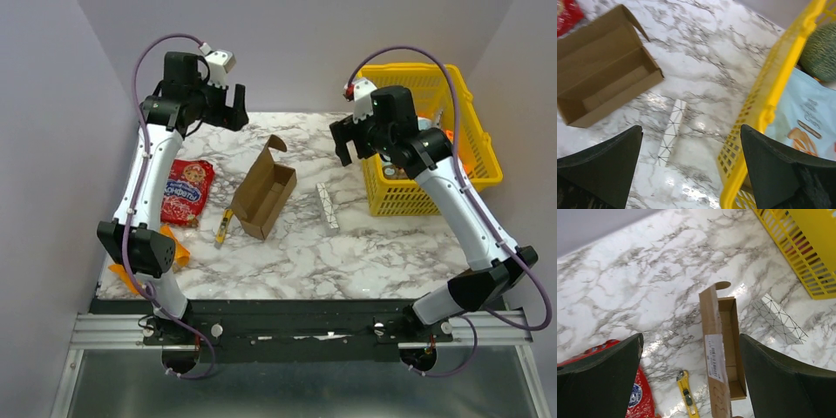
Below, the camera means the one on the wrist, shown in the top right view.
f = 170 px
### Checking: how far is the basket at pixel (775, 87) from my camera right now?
24.6 cm

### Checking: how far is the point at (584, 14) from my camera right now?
46.6 cm

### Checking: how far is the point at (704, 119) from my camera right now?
46.7 cm

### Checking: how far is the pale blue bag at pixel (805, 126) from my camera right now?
32.2 cm

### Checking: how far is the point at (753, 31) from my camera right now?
51.2 cm

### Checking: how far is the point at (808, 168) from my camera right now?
5.7 cm

